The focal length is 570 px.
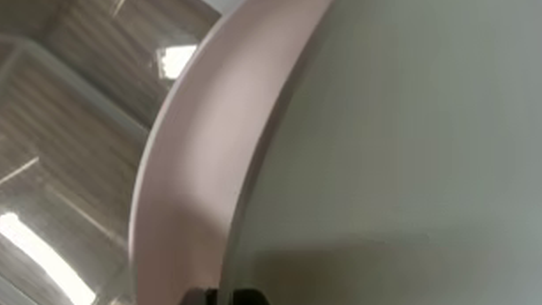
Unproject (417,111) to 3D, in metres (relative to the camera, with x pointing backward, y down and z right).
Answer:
(-0.092, -0.006, 0.023)

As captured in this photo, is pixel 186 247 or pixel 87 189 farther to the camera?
pixel 87 189

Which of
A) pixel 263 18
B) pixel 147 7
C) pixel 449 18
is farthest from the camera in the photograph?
pixel 147 7

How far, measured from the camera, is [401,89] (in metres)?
0.089

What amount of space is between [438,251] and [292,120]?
0.036 metres

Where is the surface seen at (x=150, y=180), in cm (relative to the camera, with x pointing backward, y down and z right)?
(-15.9, 0.8, -3.4)

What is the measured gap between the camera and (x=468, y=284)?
0.343 feet

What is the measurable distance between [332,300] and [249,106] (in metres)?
0.066

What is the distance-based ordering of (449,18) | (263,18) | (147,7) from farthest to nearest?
1. (147,7)
2. (263,18)
3. (449,18)

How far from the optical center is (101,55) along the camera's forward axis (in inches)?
6.88

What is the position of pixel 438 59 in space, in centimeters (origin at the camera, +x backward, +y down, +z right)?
(-9.0, -1.5, 2.6)

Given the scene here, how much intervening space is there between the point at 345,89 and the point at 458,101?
20mm

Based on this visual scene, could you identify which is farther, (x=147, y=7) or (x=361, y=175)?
(x=147, y=7)

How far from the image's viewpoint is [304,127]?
0.087 m

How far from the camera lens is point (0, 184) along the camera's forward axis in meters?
0.184

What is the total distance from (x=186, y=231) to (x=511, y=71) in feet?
0.317

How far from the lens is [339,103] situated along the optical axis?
0.087m

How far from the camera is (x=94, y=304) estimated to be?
0.635 ft

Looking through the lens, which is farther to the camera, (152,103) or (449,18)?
(152,103)

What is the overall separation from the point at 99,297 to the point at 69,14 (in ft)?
0.310

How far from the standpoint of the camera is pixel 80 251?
0.189m

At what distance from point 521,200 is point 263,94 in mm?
68

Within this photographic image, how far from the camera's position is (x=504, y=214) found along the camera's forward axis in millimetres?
103
